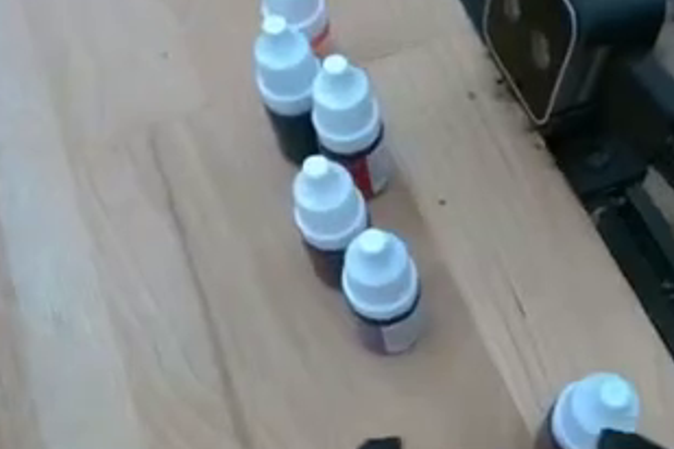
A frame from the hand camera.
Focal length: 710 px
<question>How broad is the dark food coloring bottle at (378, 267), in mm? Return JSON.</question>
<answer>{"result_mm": 17}</answer>
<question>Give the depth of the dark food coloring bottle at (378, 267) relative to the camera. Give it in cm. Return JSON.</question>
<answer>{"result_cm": 15.4}</answer>
